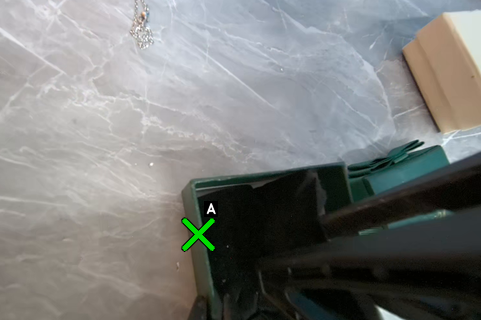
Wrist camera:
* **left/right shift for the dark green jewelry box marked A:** 1 cm to the left
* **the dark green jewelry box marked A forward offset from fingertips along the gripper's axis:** 2 cm
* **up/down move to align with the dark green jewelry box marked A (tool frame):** 2 cm up
